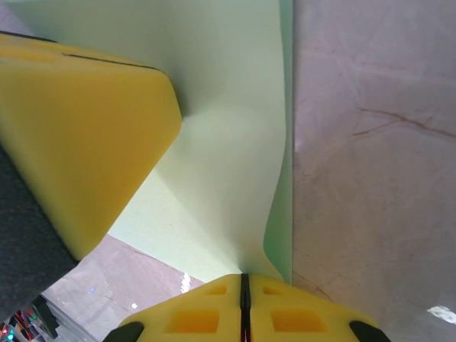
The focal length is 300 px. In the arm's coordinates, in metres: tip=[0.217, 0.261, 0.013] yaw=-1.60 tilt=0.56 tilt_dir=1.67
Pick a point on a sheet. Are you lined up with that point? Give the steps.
Sheet: pixel (229, 84)
Going straight down, the gripper lands at: (253, 279)
Error right in the image ≈ -0.006 m
Error up in the image ≈ 0.061 m
Image right, in the arm's axes = (cos(yaw), sin(yaw)) = (cos(-1.60), sin(-1.60)) = (-0.029, -1.000)
Image up, in the arm's axes = (-sin(yaw), cos(yaw)) = (1.000, -0.029)
Move = error right × image right + error up × image up = -0.006 × (-0.029, -1.000) + 0.061 × (1.000, -0.029) = (0.061, 0.004) m
New position = tip + move = (0.217, 0.261) + (0.061, 0.004) = (0.278, 0.265) m
Length of the move = √(0.061² + 0.004²) = 0.061 m
Lined up (within 0.02 m)? 0.061 ≥ 0.02, so no
